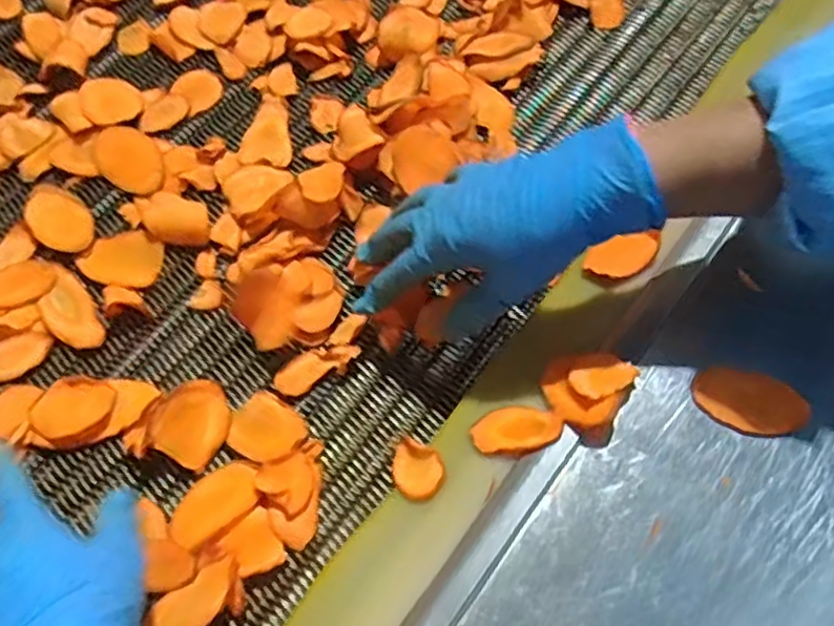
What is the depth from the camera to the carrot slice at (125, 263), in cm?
48.6
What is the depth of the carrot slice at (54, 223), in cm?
49.8
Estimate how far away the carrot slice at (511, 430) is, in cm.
37.9
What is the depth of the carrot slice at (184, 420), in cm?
41.7
